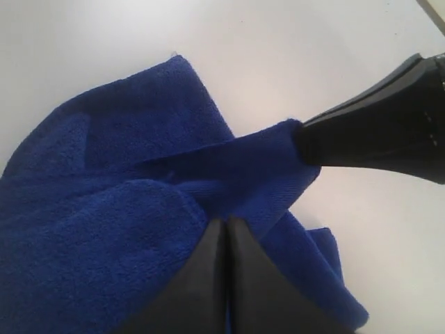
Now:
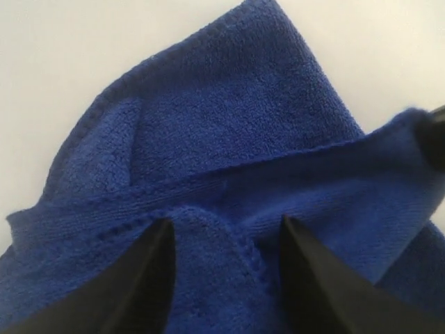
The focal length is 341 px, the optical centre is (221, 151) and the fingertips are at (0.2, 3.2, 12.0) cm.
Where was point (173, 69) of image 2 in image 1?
[115, 97]
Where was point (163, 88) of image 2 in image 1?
[106, 109]
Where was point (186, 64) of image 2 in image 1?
[126, 94]
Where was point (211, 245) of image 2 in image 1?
[166, 202]
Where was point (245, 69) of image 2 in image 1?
[168, 104]
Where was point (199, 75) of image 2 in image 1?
[134, 105]
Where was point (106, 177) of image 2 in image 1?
[67, 161]
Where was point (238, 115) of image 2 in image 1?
[162, 136]
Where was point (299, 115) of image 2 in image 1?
[205, 139]
